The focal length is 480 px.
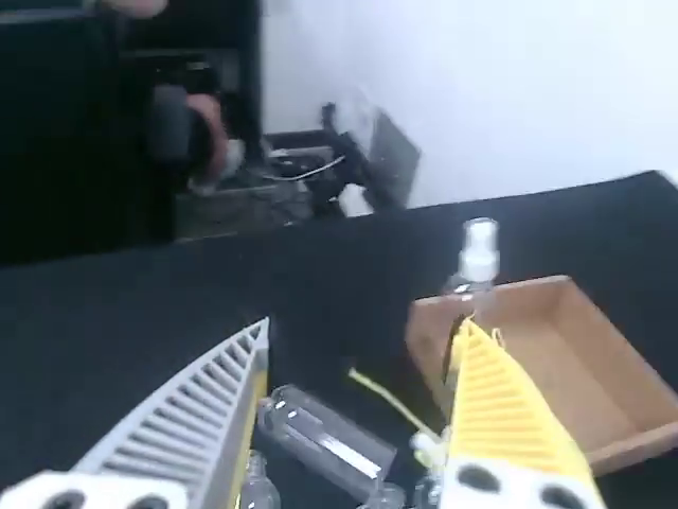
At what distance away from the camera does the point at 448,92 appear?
3.693 ft

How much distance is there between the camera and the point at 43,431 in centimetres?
35.0

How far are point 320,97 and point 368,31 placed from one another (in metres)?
0.464

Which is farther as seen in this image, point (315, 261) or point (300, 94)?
point (300, 94)

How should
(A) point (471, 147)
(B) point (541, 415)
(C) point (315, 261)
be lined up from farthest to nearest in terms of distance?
1. (A) point (471, 147)
2. (C) point (315, 261)
3. (B) point (541, 415)

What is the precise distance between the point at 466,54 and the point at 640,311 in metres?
0.728

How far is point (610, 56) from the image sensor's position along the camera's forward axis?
0.744 meters

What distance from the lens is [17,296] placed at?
0.437m

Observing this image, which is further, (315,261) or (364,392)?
(315,261)

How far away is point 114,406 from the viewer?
1.190 ft

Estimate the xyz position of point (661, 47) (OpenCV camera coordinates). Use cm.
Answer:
(47.0, -28.1, 67.0)

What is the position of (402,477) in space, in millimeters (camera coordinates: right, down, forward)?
(55, 166, 351)

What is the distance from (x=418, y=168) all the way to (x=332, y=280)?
90.6cm

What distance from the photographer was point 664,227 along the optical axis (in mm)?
605

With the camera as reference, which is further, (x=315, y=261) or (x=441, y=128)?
(x=441, y=128)

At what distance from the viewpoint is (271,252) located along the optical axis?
494 millimetres

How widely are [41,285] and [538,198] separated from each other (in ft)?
1.889

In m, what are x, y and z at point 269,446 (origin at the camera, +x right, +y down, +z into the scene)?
(-0.041, 0.145, 0.353)

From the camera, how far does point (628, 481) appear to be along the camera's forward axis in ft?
1.187

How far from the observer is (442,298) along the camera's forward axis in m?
0.399

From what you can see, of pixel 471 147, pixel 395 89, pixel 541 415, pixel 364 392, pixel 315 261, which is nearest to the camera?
pixel 541 415

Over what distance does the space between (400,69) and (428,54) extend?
13.0 cm

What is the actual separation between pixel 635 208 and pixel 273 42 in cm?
135.1
